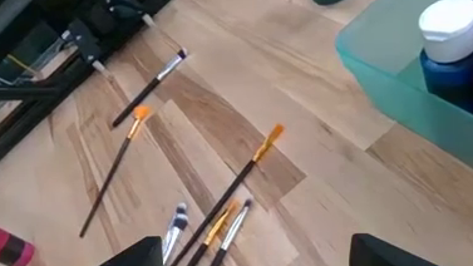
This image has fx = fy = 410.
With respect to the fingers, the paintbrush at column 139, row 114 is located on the left.
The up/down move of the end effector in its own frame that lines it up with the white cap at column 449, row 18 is 2.4 inches up.
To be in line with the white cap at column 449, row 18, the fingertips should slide 4.0 inches to the right.
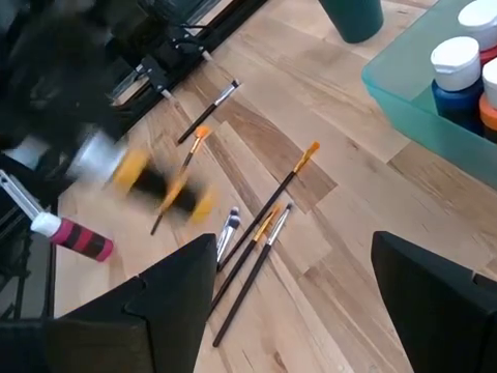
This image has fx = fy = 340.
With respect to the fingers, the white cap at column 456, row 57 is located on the right.
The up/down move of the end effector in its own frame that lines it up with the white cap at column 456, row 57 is 2.3 inches up.
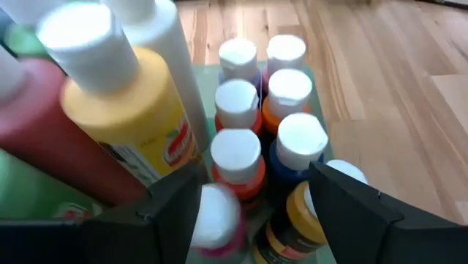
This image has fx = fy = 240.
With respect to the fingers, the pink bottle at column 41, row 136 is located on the left.
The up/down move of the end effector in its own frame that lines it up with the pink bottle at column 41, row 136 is 0.7 inches up.
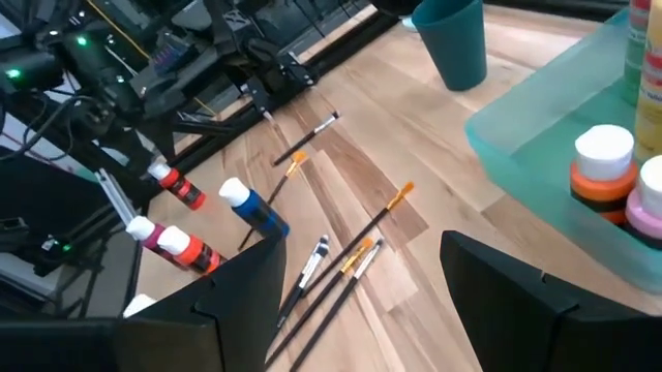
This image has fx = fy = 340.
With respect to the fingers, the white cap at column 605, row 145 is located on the right.
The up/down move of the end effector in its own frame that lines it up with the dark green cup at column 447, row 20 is 3.8 inches up.
